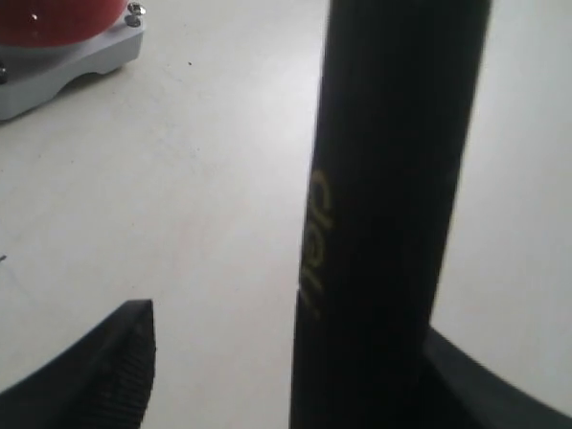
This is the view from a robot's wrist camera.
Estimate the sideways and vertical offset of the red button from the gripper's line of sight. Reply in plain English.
To line the gripper up with the red button, it should move 95 millimetres to the left and 74 millimetres up.
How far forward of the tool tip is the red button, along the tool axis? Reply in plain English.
Counting only the direction the gripper points, the red button is ahead of the jaw tips by 92 millimetres.
